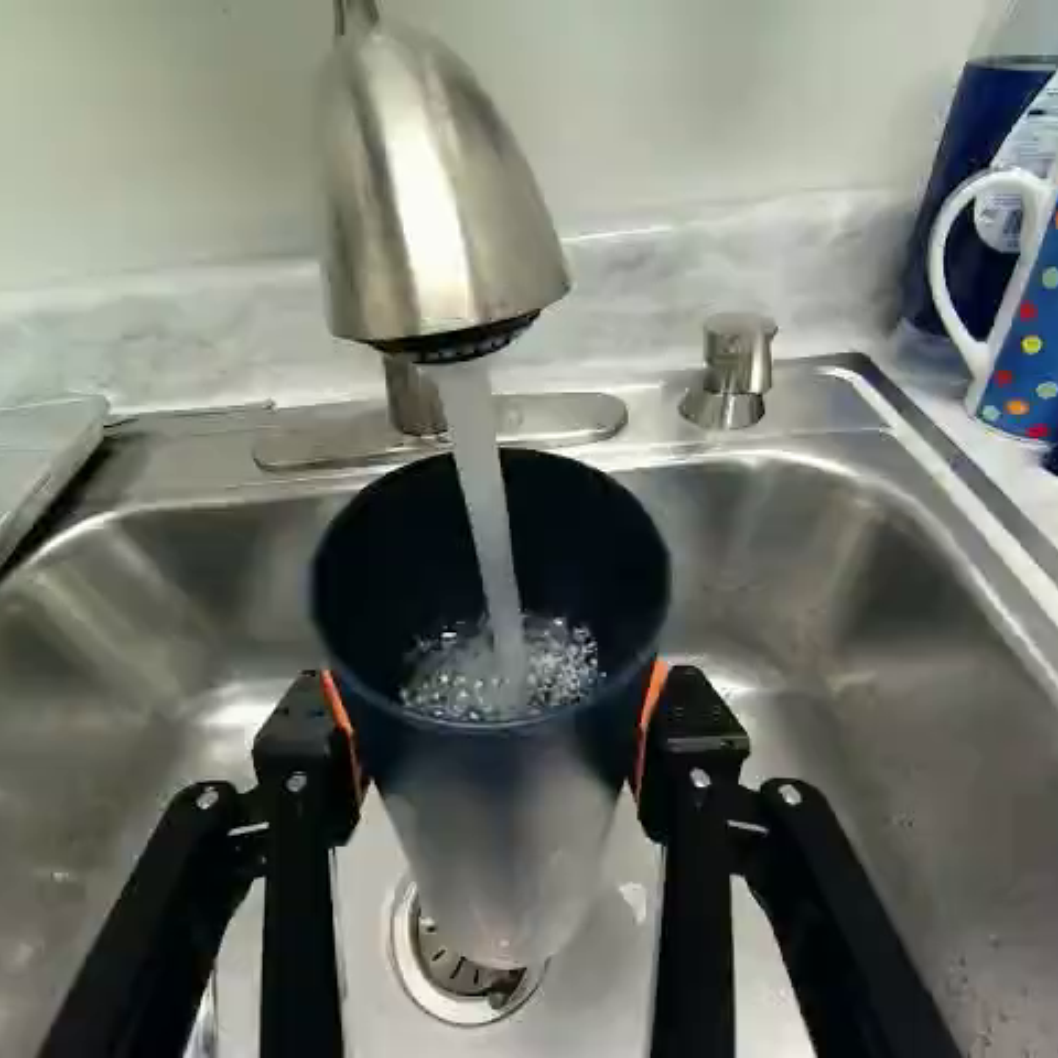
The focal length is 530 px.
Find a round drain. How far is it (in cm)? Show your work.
Position in the image: (457, 990)
Opposite edges: (391, 930), (519, 1008)
Apparent span = sqrt((519 - 391)**2 + (1008 - 930)**2) = 150 px
True span ~ 9.2 cm
Distance = focal length * true span / apparent span = 530 * 9.2 / 150 = 32.5 cm
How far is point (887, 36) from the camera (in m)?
0.30
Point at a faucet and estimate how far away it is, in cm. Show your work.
Position in the image: (726, 402)
Opposite edges: (706, 363), (769, 382)
Apparent span = sqrt((769 - 706)**2 + (382 - 363)**2) = 66 px
True span ~ 3.9 cm
Distance = focal length * true span / apparent span = 530 * 3.9 / 66 = 31.3 cm
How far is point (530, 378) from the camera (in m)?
0.41
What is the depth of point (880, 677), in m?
0.31
